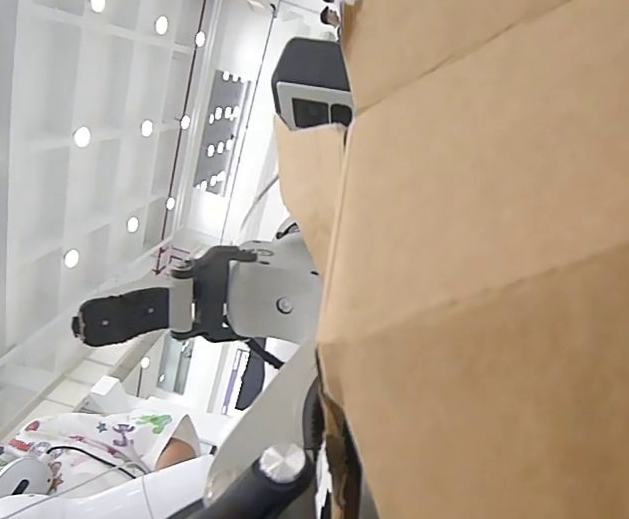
camera-to-point at <125, 95> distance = 608cm
the point at <100, 209>/the point at <98, 308> closer to camera = the point at <98, 308>
the point at <117, 239> distance from the point at <269, 518> = 708cm
